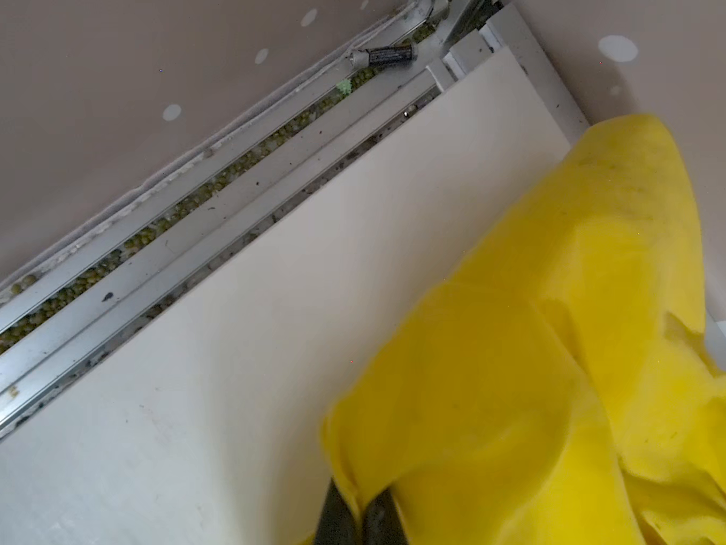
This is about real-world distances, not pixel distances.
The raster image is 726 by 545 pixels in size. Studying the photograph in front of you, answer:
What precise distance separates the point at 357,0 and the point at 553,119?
119mm

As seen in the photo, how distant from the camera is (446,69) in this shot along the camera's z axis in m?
0.205

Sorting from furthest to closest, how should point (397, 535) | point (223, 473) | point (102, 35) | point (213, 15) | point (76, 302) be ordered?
point (76, 302), point (223, 473), point (213, 15), point (102, 35), point (397, 535)

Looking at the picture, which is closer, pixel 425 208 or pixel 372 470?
pixel 372 470

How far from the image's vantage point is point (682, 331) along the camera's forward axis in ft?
0.497

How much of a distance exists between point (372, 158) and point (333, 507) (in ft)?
0.460

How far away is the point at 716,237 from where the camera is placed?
0.212m

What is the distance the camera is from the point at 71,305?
184 mm

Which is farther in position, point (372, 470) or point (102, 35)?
point (102, 35)

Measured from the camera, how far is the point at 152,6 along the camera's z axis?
0.370 ft

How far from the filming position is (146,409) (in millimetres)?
150

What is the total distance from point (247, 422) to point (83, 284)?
0.376ft

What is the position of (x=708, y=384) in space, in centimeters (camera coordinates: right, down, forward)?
(14.7, 4.5, 15.7)

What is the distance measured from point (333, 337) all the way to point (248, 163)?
4.18 inches

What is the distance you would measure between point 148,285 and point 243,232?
0.056 metres

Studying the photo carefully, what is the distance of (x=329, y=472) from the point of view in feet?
0.542

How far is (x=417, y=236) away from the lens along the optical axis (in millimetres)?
179

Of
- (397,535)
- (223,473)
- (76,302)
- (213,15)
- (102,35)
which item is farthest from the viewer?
(76,302)

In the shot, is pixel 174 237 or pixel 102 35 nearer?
pixel 102 35

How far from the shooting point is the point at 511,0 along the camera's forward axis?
0.217m

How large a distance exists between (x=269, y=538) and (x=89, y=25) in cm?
19.0

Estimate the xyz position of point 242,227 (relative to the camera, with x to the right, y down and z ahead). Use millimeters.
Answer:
(-67, -23, 200)

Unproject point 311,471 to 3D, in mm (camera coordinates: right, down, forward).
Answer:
(-24, 85, 163)
